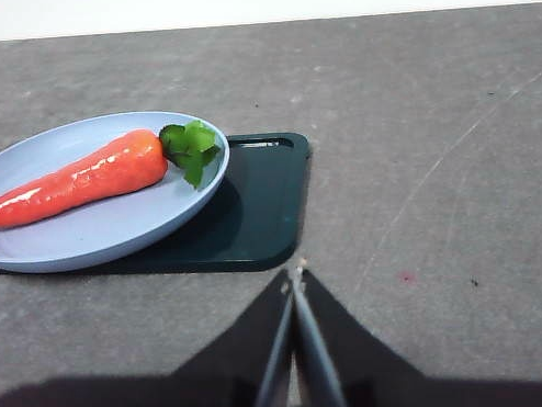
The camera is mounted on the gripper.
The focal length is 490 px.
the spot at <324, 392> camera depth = 0.088 m
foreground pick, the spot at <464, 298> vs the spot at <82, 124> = the spot at <464, 298>
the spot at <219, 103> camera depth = 0.524 m
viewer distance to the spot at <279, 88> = 0.540 m
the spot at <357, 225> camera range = 0.333 m
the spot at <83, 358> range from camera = 0.272 m
